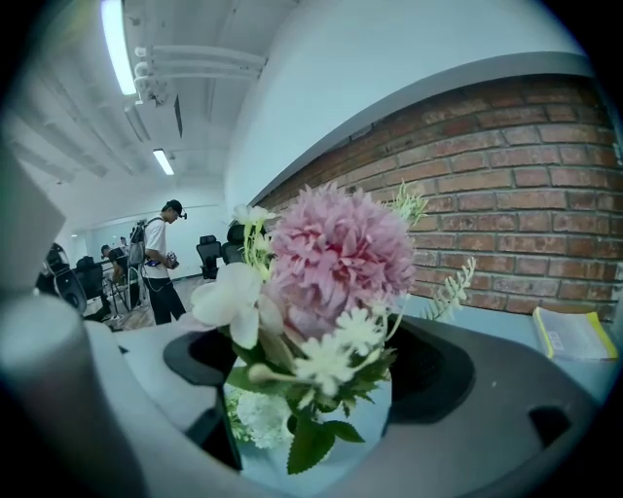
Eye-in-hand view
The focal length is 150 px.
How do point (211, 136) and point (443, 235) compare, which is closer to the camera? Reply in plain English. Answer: Measured from the camera, the closer of point (211, 136) and point (443, 235) is point (443, 235).
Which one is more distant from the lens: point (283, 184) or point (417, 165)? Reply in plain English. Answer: Between point (417, 165) and point (283, 184), the one that lies farther from the camera is point (283, 184).
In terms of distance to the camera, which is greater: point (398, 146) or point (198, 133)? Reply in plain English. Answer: Between point (198, 133) and point (398, 146), the one that lies farther from the camera is point (198, 133).
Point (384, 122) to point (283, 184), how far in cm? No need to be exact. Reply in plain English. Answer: The 3D distance between point (384, 122) and point (283, 184) comes to 88 centimeters.
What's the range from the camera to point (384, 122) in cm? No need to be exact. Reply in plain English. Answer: From the lens, point (384, 122) is about 44 centimeters away.
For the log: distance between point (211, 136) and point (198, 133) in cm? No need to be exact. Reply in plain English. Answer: Between point (211, 136) and point (198, 133), the distance is 29 centimeters.
